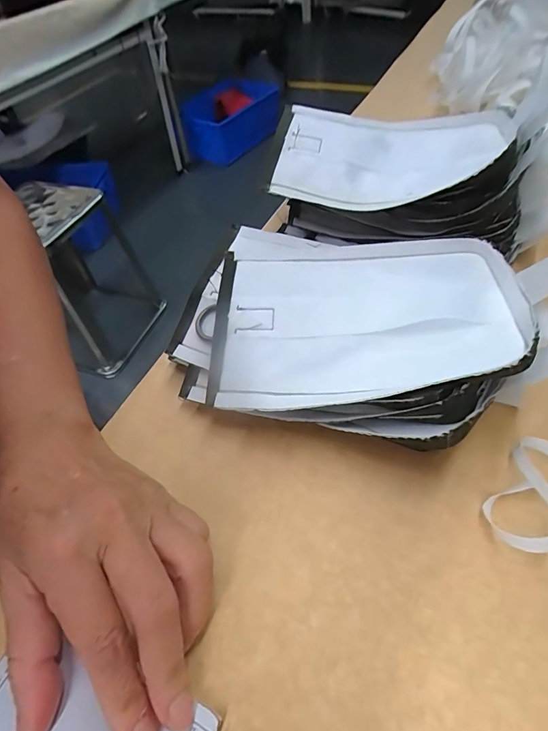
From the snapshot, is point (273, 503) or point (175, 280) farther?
point (175, 280)

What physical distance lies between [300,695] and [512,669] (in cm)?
9.7

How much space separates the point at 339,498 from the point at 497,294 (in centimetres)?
15.5

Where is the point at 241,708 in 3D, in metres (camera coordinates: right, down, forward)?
(-0.015, 0.155, 0.187)

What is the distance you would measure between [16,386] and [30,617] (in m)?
0.119

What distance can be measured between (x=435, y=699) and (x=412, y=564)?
5.5 centimetres

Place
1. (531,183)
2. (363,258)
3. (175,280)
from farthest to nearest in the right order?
(175,280)
(531,183)
(363,258)

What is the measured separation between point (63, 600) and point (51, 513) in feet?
0.118

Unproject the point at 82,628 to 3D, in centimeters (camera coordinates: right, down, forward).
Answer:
(-7.7, 10.6, 16.8)

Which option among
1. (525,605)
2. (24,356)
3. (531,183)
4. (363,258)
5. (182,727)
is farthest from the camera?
(531,183)

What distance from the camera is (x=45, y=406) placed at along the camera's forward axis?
238mm

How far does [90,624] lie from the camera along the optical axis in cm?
16.8

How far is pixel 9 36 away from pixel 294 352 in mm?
1708

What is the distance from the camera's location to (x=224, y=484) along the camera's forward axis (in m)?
0.250

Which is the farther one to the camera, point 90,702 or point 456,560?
point 456,560

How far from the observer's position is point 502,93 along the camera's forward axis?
0.444 m

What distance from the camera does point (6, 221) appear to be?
0.302 m

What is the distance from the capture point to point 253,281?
28.6 centimetres

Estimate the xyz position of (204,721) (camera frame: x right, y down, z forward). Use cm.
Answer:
(-3.0, 15.3, 17.8)

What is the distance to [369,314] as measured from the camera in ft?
0.865

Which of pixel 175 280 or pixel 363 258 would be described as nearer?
pixel 363 258

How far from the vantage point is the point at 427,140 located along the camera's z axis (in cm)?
35.0

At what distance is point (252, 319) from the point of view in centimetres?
27.1
